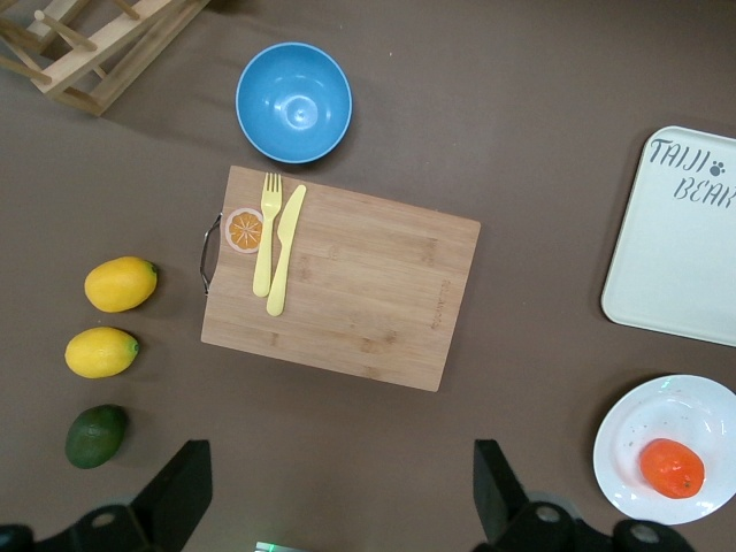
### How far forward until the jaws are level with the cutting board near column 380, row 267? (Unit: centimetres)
42.5

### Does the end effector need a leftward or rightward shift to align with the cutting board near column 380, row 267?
right

